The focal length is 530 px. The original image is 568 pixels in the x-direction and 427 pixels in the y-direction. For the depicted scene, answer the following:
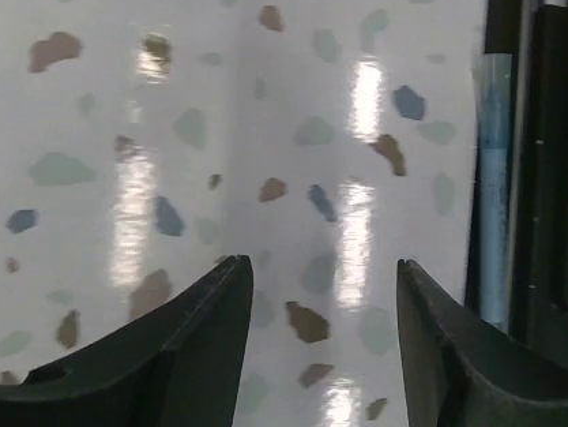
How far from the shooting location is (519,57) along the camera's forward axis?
22.1cm

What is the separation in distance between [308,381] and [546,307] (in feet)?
0.34

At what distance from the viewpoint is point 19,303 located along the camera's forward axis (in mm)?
199

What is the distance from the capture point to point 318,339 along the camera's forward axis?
0.21 meters

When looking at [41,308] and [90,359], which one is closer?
[90,359]

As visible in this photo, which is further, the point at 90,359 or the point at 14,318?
the point at 14,318

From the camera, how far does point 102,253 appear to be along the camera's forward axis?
0.661 ft

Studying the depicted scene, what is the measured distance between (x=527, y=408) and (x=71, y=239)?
0.609ft

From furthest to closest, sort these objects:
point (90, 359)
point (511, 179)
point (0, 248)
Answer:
1. point (511, 179)
2. point (0, 248)
3. point (90, 359)

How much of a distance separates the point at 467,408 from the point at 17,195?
0.18m

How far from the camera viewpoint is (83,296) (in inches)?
7.91

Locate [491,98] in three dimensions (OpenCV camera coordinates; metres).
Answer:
(0.089, -0.049, 0.217)

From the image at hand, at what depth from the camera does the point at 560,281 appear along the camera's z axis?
0.676 feet

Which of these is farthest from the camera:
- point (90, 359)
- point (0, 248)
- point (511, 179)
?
point (511, 179)

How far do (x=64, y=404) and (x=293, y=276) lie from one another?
0.503ft

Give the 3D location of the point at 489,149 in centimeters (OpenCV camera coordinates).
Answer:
(8.8, -2.7, 21.7)

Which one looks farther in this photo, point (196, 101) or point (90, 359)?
point (196, 101)

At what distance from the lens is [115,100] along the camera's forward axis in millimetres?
201

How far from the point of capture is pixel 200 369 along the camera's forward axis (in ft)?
0.33

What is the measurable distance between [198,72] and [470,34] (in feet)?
0.37

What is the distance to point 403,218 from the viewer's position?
210mm

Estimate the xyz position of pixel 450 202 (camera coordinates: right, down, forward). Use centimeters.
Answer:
(6.8, -0.4, 21.1)

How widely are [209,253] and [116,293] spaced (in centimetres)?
3.5
